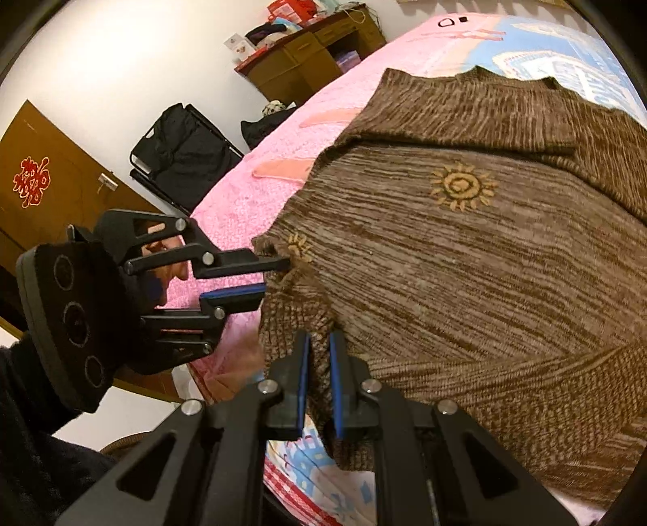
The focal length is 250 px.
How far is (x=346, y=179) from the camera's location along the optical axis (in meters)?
0.212

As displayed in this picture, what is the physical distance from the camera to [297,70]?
3.615ft

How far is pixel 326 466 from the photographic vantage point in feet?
0.390

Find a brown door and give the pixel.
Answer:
(45, 178)

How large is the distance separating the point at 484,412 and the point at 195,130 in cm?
168.7

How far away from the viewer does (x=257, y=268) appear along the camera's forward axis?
0.386 feet

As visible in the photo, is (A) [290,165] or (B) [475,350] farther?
(A) [290,165]

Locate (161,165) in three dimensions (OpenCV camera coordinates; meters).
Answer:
(-0.924, -0.663, 1.153)

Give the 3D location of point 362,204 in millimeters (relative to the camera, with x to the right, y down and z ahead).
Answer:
(37, -57, 189)

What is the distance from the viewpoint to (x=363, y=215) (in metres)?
0.183

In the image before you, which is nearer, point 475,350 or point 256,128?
point 475,350

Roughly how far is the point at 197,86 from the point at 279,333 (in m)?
1.850

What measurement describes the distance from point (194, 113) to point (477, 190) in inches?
65.58

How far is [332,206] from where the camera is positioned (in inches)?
8.14

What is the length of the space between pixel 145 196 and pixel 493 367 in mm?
1720

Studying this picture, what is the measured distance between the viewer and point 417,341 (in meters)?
0.124

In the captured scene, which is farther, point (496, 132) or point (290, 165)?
point (290, 165)

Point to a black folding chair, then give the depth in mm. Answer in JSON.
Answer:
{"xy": [182, 150], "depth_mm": 1193}

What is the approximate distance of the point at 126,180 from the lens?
1115mm
